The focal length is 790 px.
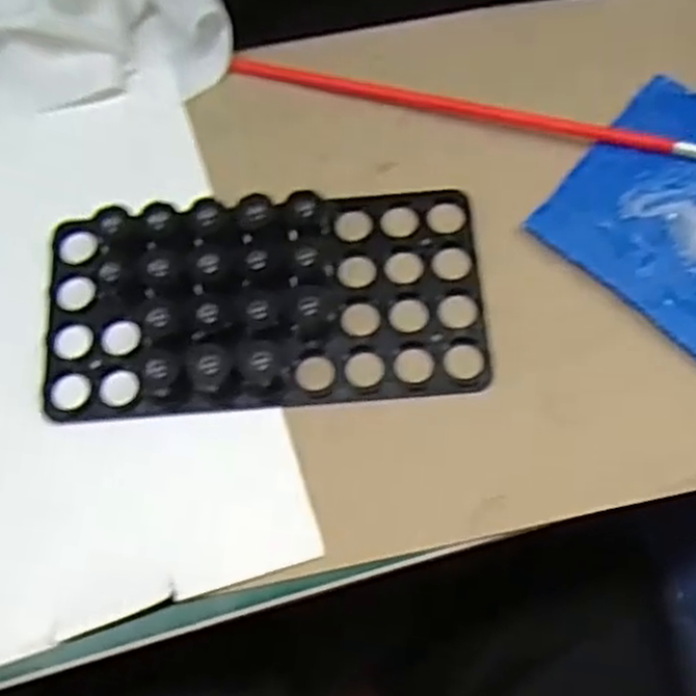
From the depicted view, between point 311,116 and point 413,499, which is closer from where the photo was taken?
point 413,499

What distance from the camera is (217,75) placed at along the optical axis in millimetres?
408

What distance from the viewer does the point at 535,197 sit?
37.1 centimetres

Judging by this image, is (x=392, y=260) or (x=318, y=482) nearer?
(x=318, y=482)

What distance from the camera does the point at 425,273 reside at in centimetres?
36.7

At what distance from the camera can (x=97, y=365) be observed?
350 millimetres

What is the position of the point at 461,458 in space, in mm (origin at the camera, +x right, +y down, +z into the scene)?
(48, 48, 336)

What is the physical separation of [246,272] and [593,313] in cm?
15.4

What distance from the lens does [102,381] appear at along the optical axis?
35.0 cm

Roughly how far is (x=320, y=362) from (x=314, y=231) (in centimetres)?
6.3

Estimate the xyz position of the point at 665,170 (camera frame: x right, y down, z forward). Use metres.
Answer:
(0.144, -0.080, 0.368)

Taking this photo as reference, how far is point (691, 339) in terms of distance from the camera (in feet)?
1.113

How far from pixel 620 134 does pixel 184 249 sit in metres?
0.210

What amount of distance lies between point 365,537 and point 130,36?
11.03 inches

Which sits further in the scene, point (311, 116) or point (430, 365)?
point (311, 116)

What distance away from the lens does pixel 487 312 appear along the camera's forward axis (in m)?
0.354

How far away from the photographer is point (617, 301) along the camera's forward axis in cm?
35.5

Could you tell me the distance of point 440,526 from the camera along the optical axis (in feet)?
1.072

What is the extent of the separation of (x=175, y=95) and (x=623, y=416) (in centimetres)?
26.8

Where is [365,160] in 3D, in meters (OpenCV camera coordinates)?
(0.008, -0.090, 0.390)

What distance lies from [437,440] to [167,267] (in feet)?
0.459
